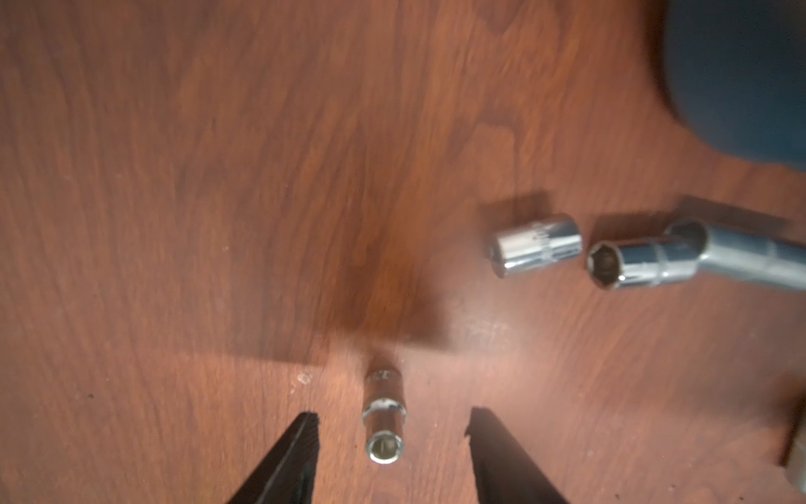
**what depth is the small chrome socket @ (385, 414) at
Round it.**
It's roughly 0.10 meters from the lens.

